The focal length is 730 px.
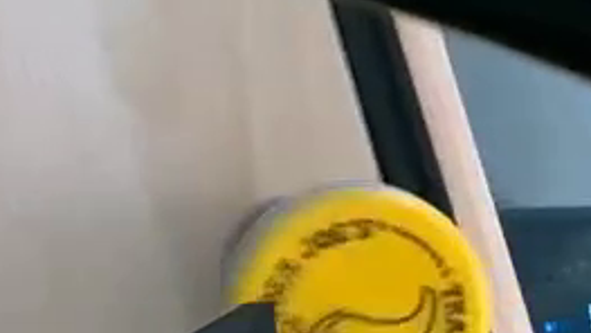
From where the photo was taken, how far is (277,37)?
246 mm

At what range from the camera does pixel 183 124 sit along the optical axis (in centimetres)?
24.1

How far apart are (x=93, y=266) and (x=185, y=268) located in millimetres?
27

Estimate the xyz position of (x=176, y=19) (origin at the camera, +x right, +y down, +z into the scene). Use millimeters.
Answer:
(-37, -47, 243)

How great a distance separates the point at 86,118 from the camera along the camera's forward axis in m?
0.238

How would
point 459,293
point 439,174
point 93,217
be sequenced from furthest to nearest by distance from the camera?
point 439,174 → point 93,217 → point 459,293

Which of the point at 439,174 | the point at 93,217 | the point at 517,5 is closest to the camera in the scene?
the point at 517,5

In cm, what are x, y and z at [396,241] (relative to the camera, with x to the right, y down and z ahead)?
(1.9, 1.4, 13.4)

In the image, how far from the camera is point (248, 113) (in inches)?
9.59

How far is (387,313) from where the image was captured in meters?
0.134

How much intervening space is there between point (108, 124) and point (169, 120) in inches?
0.72

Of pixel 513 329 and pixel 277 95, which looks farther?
pixel 513 329

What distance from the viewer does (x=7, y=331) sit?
9.11 inches

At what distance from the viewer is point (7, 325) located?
0.232m

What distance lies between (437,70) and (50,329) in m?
0.156

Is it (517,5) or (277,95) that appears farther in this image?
(277,95)

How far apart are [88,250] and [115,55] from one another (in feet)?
0.202

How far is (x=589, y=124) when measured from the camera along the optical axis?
1.174 meters

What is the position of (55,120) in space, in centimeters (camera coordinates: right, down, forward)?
(-7.2, -1.4, 23.7)

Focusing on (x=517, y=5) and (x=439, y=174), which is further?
(x=439, y=174)

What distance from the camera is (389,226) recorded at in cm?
13.4

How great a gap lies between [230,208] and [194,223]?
0.012 metres
